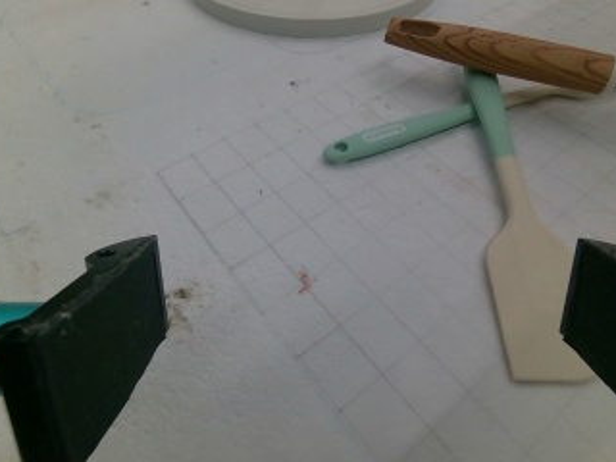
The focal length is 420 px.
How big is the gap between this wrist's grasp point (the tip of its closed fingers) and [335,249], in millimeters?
68

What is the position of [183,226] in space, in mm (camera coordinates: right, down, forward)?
(-56, -2, 190)

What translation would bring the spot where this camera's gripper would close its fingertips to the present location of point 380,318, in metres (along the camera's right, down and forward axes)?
(0.015, 0.027, 0.049)

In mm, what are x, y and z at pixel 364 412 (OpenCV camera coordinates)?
(19, 62, 142)

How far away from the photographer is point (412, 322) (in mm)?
161

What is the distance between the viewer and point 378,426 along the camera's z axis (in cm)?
13.9

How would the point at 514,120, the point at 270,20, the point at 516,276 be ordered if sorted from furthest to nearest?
the point at 270,20, the point at 514,120, the point at 516,276

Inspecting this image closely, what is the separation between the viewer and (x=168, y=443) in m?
0.14

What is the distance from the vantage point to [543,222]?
0.19 m

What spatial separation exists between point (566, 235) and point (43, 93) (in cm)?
29.4

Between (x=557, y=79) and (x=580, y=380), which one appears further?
(x=557, y=79)

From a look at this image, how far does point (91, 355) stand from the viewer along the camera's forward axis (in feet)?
0.23

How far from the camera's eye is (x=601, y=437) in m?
0.14

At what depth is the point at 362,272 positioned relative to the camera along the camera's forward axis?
0.572 ft

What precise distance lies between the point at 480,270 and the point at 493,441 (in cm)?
6.7

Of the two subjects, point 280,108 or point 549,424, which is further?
point 280,108

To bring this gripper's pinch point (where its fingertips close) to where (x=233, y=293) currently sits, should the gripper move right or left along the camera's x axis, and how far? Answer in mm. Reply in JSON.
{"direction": "left", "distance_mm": 43}

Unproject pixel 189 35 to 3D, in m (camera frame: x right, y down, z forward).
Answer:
(-0.081, -0.134, 0.288)

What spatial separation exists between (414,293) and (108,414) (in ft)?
0.40

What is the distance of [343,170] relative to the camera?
0.688 ft

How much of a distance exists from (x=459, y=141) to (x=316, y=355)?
0.457 feet

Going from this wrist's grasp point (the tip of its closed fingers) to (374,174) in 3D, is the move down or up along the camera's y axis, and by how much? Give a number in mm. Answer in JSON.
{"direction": "up", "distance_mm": 36}

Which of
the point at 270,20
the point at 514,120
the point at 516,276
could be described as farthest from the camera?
the point at 270,20

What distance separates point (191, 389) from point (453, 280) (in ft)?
0.36

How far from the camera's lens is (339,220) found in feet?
0.63

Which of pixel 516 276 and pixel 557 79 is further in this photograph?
pixel 557 79

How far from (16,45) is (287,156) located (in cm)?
21.4
